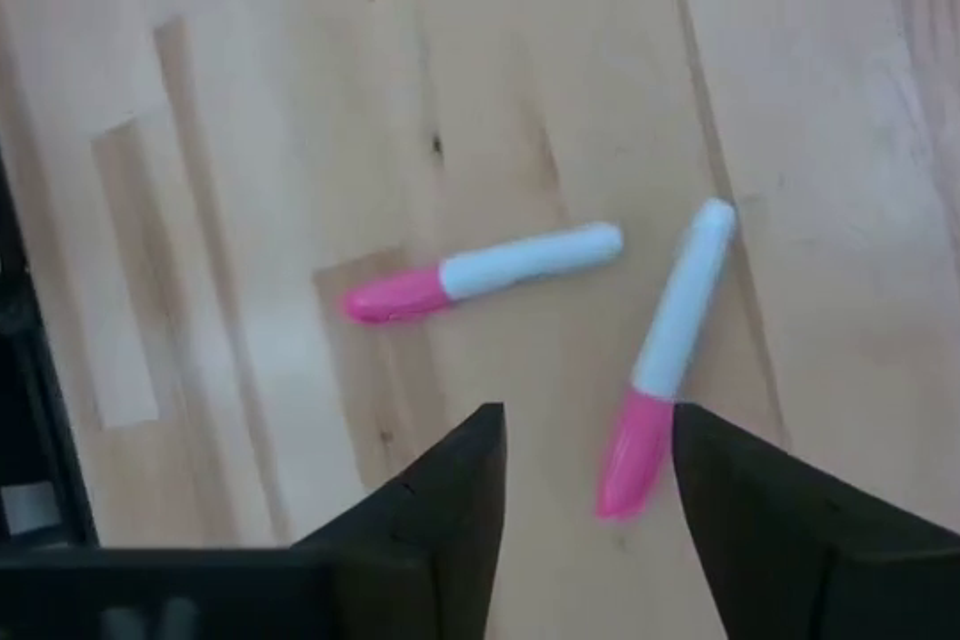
<question>Edge to edge, how wide is the pink-capped marker at (x=640, y=445)? I need it in inches.</question>
<answer>approx. 0.5 in</answer>
<question>How much does the pink-capped marker at (x=640, y=445) measure along its longest side? I need it in inches.</question>
<answer>approx. 3.4 in</answer>
<question>How far back from the lens is the pink-capped marker at (x=640, y=445)? I need it in inches.</question>
<answer>approx. 5.9 in</answer>
